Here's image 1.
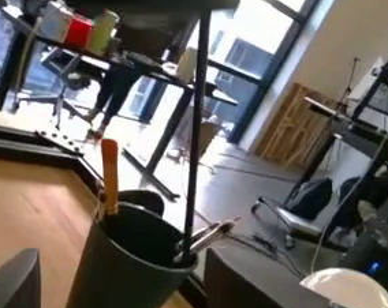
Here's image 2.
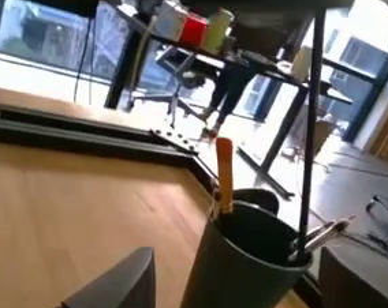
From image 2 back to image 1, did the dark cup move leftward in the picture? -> yes
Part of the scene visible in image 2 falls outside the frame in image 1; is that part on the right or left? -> left
